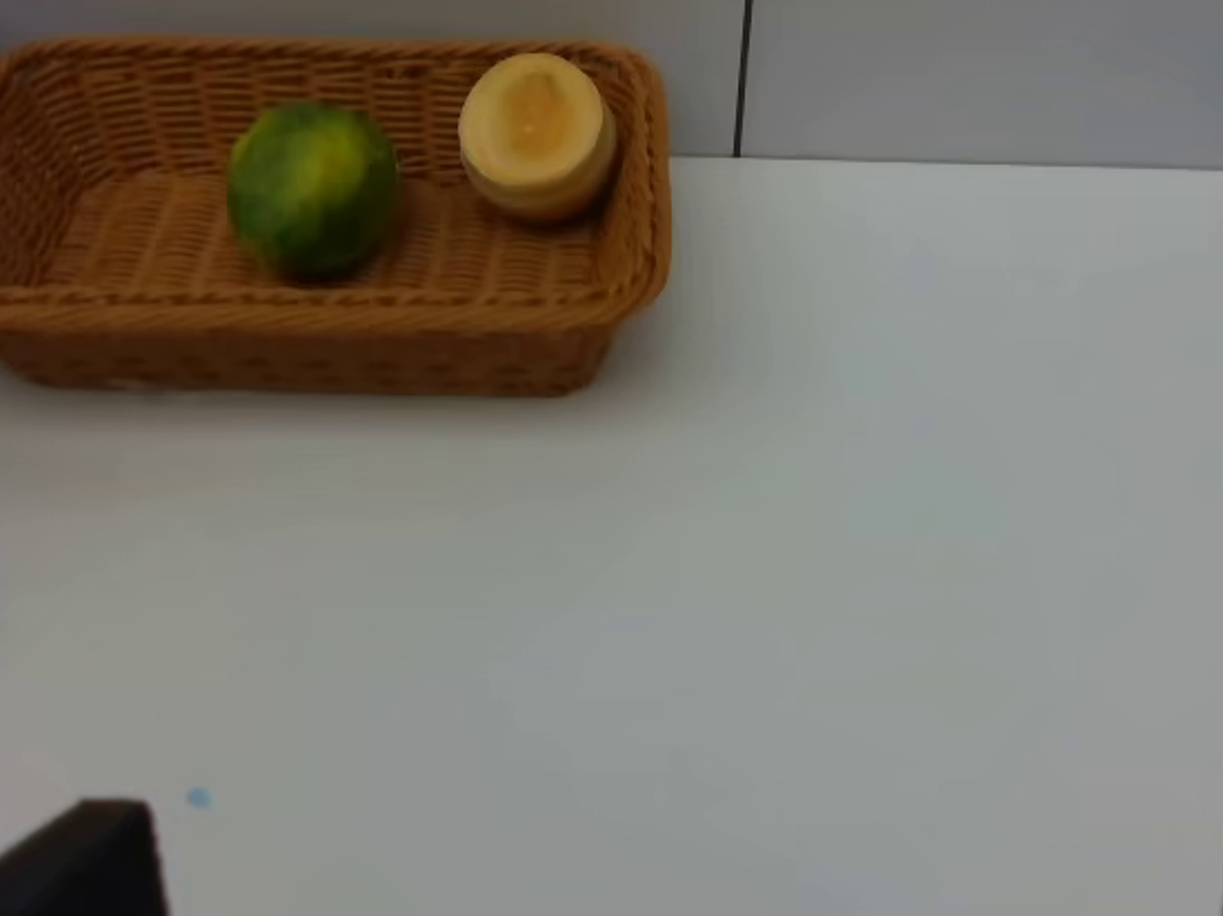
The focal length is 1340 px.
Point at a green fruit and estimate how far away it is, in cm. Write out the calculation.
Location: (314, 185)
Edges: (313, 103), (313, 276)
Size in pixels = 276 - 103 = 173 px
Physical size: about 7.1 cm
Distance = focal length * physical size / size in pixels = 1340 * 7.1 / 173 = 55.0 cm
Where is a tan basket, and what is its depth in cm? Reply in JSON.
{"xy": [98, 270], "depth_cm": 58.0}
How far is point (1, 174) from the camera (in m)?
0.566
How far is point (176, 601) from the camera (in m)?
0.465
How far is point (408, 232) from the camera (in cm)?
60.2
